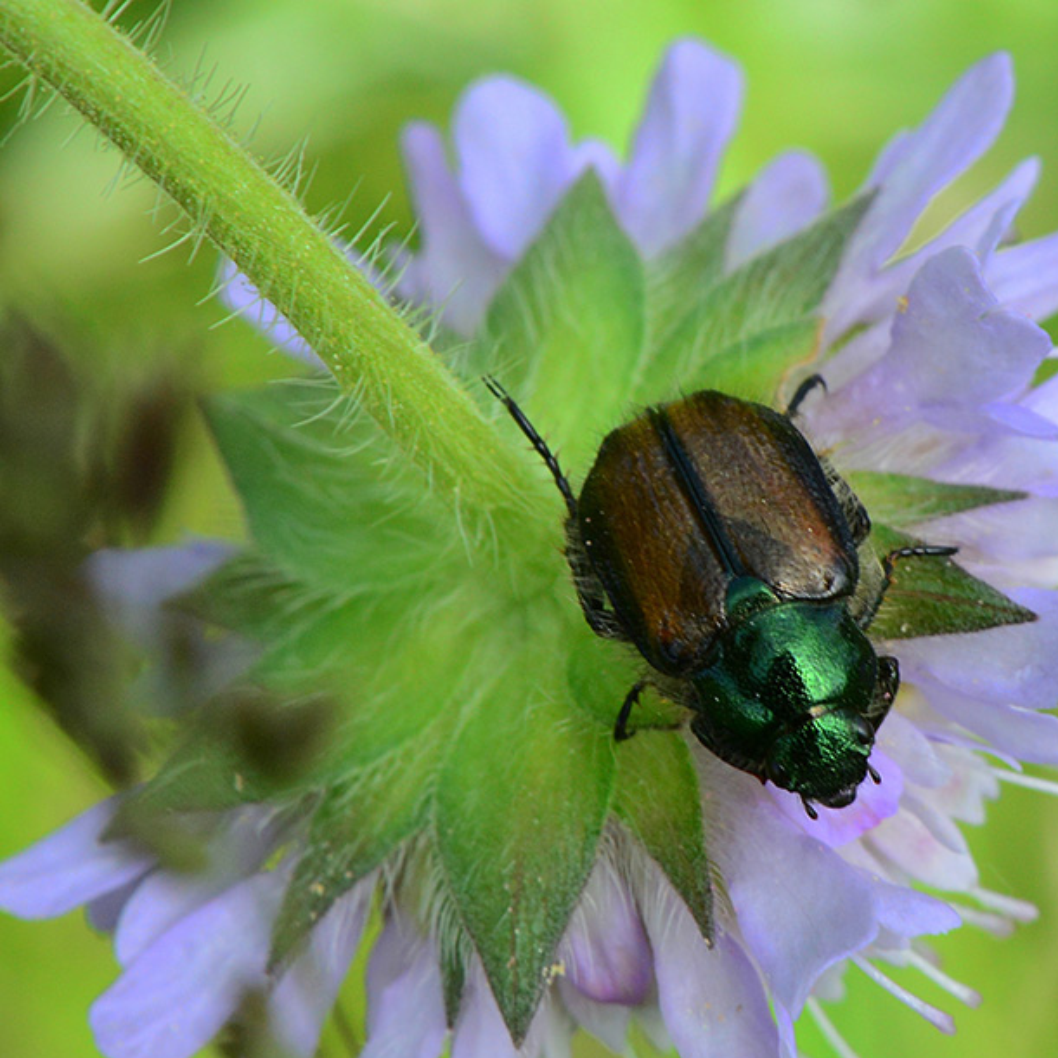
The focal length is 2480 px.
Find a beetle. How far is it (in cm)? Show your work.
Location: (736, 584)
Edge pixels: (494, 380), (861, 781)
Span in pixels = √((861 - 494)² + (781 - 380)²) = 544 px
Physical span ≈ 1.1 cm
Distance = focal length × physical span / span in pixels = 2480 × 1.1 / 544 = 5.0 cm
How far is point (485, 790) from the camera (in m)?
0.052
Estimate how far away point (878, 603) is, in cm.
5.2
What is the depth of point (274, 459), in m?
0.056
